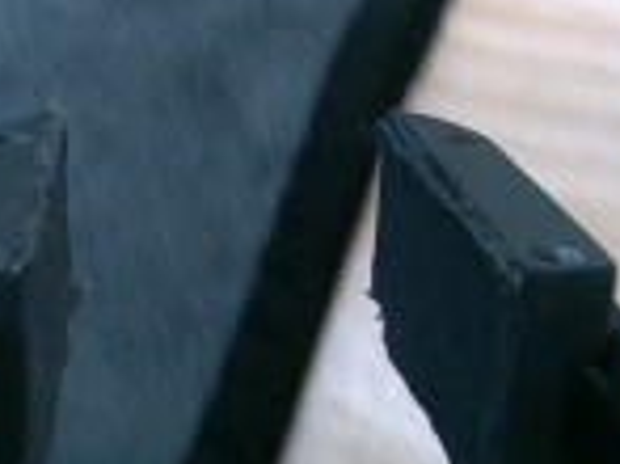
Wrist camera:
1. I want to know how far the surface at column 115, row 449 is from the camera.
Around 5.7 inches.
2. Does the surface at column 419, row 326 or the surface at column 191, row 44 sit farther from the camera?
The surface at column 191, row 44.
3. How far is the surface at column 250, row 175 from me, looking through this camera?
Around 6.6 inches.
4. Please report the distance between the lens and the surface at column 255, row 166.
Around 6.7 inches.
